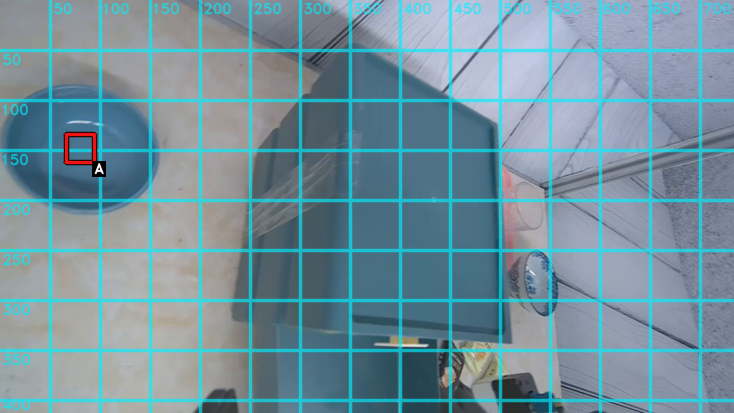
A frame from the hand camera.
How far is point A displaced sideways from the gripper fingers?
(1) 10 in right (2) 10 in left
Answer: 2
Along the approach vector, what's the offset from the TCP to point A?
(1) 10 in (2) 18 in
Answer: 1
